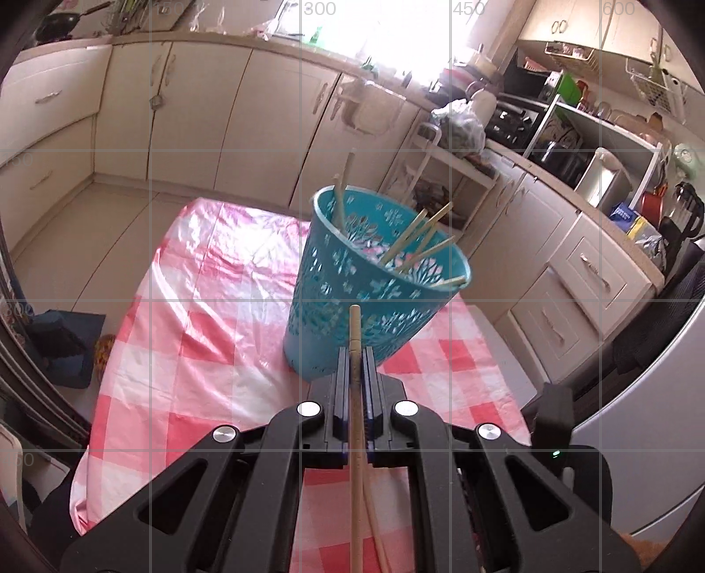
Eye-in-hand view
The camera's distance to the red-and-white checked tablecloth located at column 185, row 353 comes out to 21.1 cm.
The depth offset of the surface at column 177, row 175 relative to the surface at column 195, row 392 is 78.9 cm.
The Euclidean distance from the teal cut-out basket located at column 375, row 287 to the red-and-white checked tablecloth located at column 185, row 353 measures 18.5 cm.
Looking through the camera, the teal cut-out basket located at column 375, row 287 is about 15.9 cm away.
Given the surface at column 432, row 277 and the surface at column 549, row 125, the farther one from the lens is the surface at column 549, row 125.
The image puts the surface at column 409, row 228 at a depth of 24.2 cm.
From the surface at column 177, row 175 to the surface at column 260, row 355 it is 116.4 cm.
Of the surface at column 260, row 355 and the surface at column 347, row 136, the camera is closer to the surface at column 260, row 355.
